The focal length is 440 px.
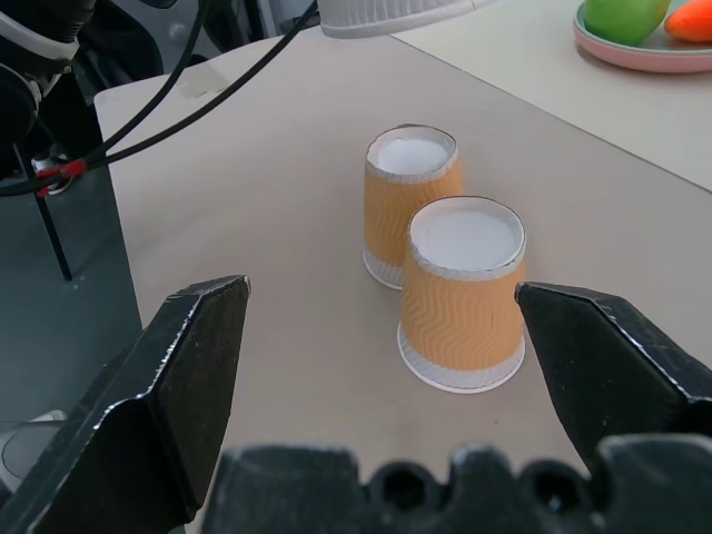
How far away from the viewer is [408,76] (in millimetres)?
513

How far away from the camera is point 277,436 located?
228 millimetres

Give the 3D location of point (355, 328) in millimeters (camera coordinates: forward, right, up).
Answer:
(271, 3, -39)

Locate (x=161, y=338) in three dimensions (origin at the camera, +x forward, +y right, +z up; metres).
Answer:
(0.066, -0.028, -0.011)

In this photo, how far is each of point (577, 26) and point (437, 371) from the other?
0.443m

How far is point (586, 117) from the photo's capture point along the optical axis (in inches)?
15.86

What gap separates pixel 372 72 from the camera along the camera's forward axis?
1.750 feet

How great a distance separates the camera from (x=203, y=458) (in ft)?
0.228

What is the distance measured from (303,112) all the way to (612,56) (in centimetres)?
32.3

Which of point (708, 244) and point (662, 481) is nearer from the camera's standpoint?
point (662, 481)

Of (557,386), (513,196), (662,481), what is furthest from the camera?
(513,196)

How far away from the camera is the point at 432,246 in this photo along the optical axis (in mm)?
200

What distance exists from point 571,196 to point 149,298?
320 mm

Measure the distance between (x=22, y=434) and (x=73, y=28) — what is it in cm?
34.1

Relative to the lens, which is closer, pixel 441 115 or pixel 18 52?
pixel 18 52

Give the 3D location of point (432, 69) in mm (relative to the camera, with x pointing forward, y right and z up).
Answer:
(518, 98, 234)

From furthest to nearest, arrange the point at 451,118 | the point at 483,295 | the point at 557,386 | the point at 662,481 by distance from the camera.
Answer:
1. the point at 451,118
2. the point at 483,295
3. the point at 557,386
4. the point at 662,481

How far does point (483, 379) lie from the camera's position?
229 millimetres

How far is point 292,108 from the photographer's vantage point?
19.20 inches

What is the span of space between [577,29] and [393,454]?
0.489 m

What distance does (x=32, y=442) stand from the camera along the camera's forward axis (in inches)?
14.78

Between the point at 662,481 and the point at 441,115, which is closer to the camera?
the point at 662,481

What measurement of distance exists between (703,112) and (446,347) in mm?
361
